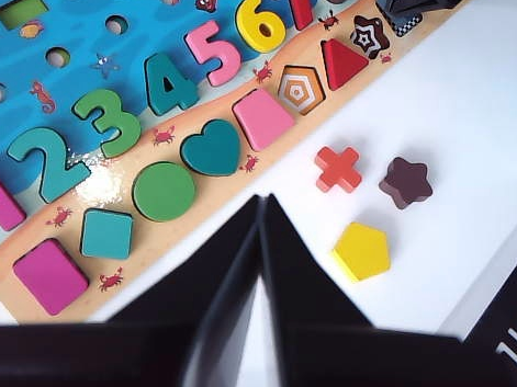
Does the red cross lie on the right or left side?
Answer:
Right
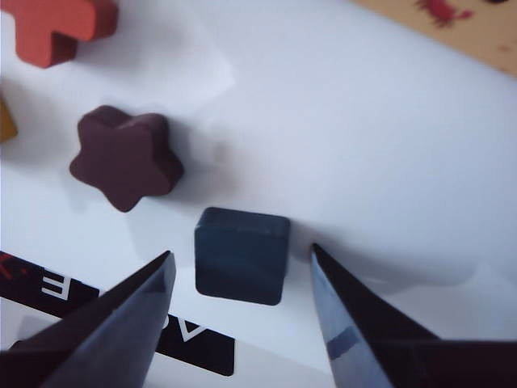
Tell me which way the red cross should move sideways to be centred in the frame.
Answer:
Right
